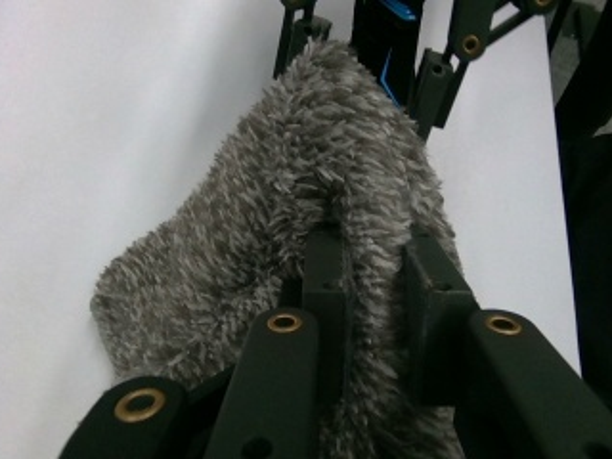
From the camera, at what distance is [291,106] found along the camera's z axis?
0.316 feet

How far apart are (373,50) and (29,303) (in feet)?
0.516

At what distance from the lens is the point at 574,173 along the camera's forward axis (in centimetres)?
31.5

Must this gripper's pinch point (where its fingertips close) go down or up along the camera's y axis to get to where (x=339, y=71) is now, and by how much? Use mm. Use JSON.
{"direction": "up", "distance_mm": 43}

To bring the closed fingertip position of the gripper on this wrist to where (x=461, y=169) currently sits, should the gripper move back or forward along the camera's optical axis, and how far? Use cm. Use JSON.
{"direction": "forward", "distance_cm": 8.1}

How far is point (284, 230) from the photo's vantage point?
91 millimetres

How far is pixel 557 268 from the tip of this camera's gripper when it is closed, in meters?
0.115

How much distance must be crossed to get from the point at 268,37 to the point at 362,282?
7.07 inches

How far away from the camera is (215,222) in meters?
0.100

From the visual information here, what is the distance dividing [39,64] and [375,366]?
0.216m

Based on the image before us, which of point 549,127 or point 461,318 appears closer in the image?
point 461,318

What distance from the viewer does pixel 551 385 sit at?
5.4cm

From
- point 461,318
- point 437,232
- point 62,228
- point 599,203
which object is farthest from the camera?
point 599,203

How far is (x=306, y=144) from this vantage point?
0.302ft

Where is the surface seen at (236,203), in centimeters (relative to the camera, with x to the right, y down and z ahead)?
(-1.6, -0.6, 9.7)

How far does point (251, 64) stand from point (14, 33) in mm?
116

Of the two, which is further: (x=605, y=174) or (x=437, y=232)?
(x=605, y=174)

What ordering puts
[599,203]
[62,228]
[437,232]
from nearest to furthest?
1. [437,232]
2. [62,228]
3. [599,203]

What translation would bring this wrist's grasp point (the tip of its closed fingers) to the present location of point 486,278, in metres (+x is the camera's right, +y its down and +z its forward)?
(0.061, 0.013, 0.061)

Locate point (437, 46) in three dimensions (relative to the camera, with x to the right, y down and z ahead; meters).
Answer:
(0.072, -0.100, 0.223)

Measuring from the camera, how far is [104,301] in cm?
15.2

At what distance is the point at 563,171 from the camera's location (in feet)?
1.047

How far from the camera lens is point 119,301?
13.8cm

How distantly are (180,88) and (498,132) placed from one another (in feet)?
0.520

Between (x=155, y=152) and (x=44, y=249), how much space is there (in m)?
0.059

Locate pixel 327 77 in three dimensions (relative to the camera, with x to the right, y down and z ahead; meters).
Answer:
(0.005, -0.035, 0.094)

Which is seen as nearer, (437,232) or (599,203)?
(437,232)
